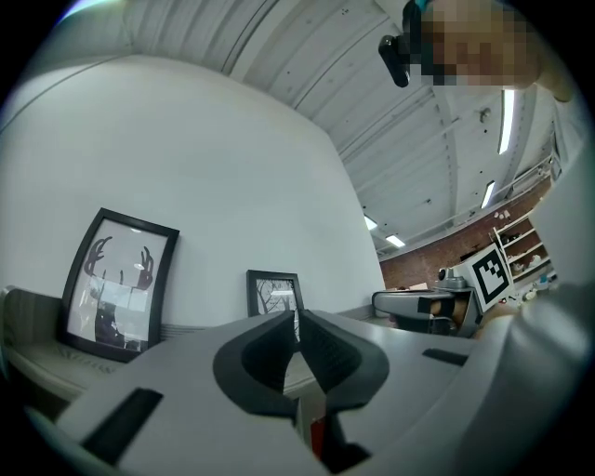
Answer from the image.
I'm trying to tell which is farther from the camera, the spot at (414, 156) or the spot at (236, 197).
the spot at (414, 156)

the depth at the spot at (316, 196)? Measure in inches.
21.5 inches

Tell me: the spot at (279, 204) or the spot at (404, 262), which is nearer the camera?
the spot at (279, 204)

